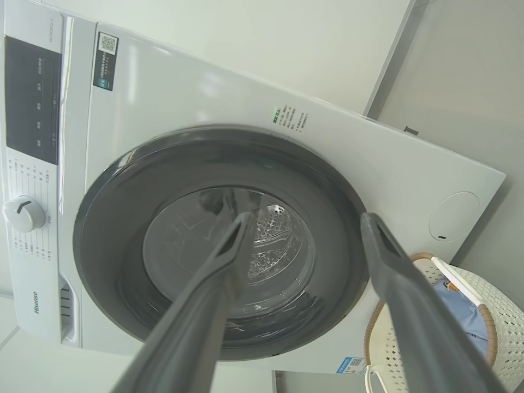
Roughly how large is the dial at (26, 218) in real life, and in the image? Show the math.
Physical size ≈ 5.2 cm
Edges: (17, 197), (31, 230)
Apparent size = √((31 - 17)² + (230 - 197)²) = 36 px
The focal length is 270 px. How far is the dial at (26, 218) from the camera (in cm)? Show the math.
Depth = focal length · physical size / apparent size = 270 · 5.2 / 36 = 39.0 cm
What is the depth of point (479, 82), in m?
0.602
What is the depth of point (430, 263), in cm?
47.5
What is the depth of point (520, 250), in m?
0.445
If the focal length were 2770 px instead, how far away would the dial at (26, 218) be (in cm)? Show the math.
Depth = focal length · physical size / apparent size = 2770 · 5.2 / 36 = 400.1 cm
